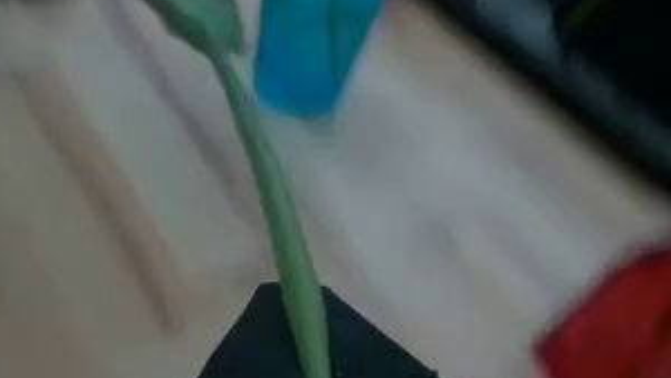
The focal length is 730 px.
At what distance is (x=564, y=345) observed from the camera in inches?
12.67

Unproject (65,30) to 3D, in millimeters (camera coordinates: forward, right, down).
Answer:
(423, -164, -97)

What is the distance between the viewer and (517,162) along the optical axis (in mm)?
447

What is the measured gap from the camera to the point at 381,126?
43.7 centimetres

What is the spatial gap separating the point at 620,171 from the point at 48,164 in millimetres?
338

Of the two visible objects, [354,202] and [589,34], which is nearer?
[354,202]

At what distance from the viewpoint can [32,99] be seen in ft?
1.206

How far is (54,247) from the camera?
11.84 inches

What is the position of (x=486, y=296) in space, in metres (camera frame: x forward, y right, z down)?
(0.355, 0.069, 0.051)

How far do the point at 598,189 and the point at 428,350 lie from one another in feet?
0.603

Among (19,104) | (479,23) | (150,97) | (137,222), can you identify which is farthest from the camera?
(479,23)

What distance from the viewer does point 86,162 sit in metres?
0.345

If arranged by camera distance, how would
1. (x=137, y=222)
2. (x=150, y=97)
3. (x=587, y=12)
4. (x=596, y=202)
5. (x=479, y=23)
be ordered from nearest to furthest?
1. (x=137, y=222)
2. (x=150, y=97)
3. (x=596, y=202)
4. (x=479, y=23)
5. (x=587, y=12)

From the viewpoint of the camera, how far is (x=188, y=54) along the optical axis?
0.441 metres

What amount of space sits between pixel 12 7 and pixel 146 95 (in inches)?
4.50

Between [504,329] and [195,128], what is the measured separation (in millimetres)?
185

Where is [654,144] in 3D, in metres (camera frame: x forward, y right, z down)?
(0.470, 0.190, -0.027)

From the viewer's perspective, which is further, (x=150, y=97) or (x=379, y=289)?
(x=150, y=97)

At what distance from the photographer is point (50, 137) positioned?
0.351 metres

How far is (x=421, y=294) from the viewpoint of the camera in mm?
343

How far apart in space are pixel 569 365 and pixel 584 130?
21.4cm

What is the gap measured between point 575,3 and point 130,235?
238.4 centimetres

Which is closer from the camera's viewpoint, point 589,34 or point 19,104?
point 19,104
